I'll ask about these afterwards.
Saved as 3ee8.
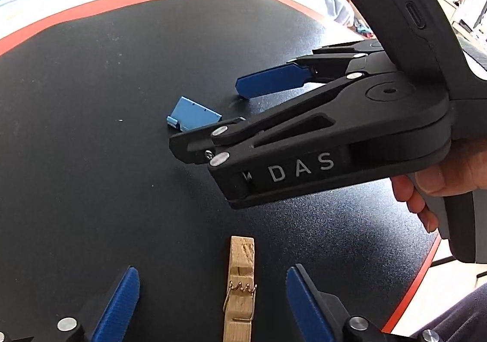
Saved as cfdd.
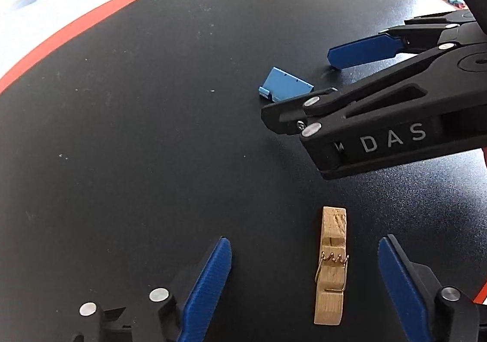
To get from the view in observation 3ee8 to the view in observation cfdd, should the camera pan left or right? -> left
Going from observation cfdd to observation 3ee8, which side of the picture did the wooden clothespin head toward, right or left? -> left
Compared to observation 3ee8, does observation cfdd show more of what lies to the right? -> no
